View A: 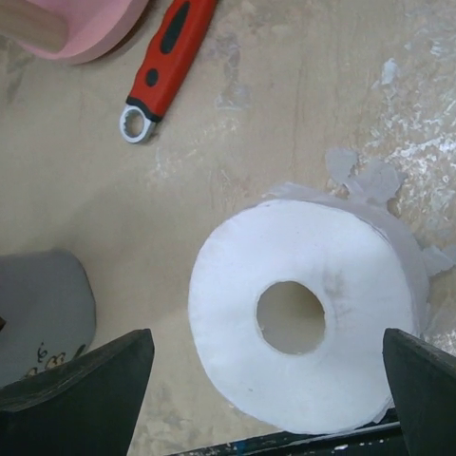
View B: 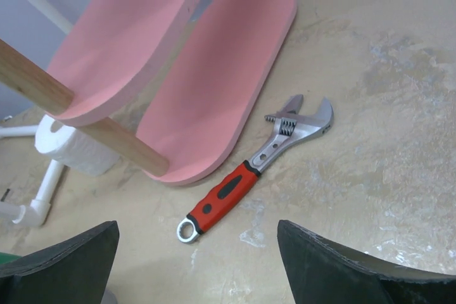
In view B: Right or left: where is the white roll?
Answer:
left
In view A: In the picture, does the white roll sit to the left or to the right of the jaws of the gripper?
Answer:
right
